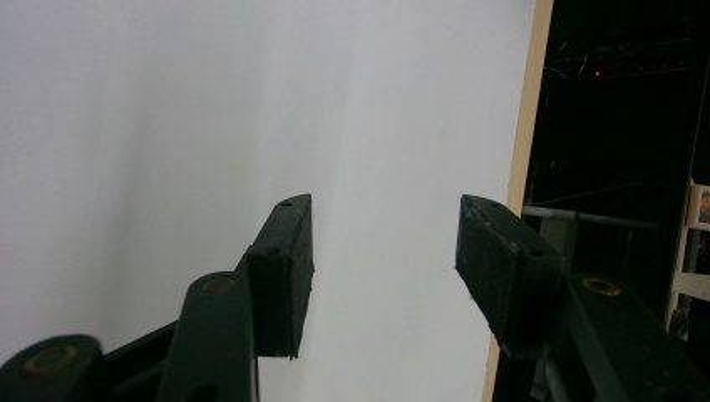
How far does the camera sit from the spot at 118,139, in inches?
It's roughly 5.8 inches from the lens.

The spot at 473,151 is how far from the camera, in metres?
I'd estimate 0.339 metres.

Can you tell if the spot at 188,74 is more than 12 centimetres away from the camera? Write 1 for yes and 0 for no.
1

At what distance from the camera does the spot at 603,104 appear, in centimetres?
Estimated at 155.9 centimetres.

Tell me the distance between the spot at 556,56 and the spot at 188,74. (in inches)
About 75.5 inches.

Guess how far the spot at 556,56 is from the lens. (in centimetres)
I'd estimate 166.7 centimetres.

